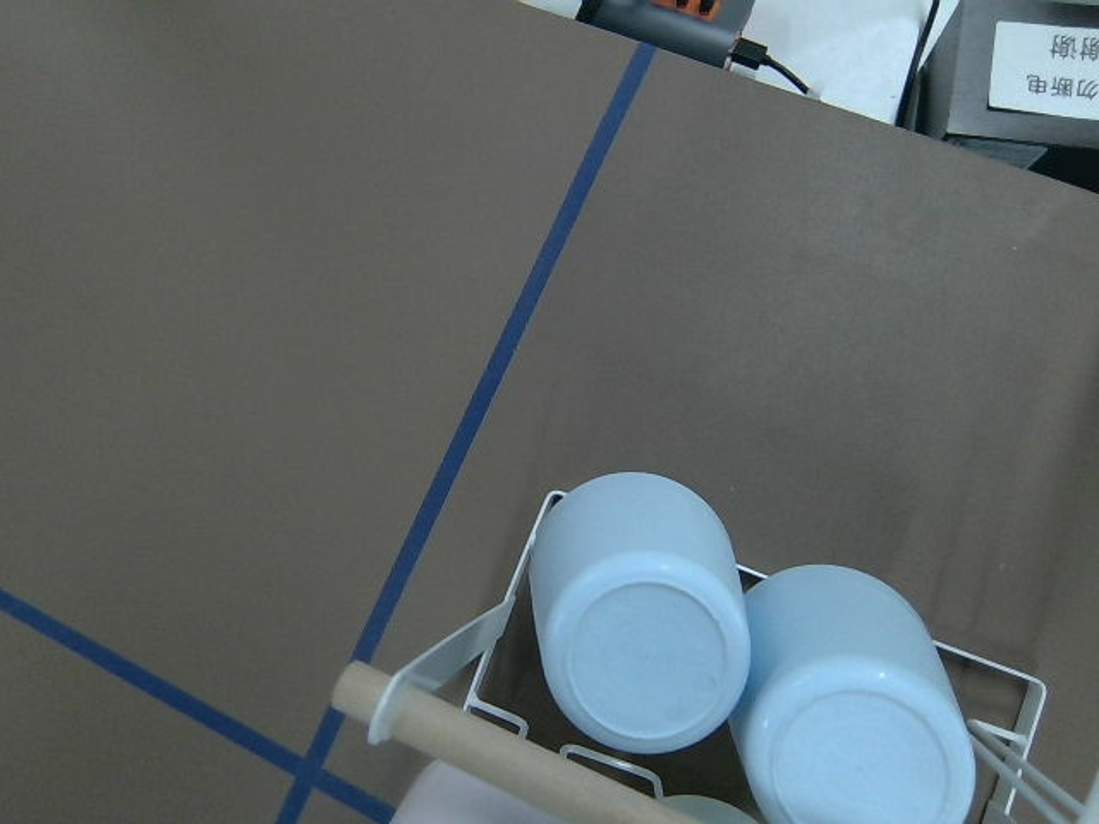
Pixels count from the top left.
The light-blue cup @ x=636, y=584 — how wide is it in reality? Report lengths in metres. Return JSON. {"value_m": 0.057}
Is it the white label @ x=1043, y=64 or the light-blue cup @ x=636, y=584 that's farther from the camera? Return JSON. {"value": "white label"}
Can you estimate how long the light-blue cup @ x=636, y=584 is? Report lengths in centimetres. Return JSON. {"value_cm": 8.8}
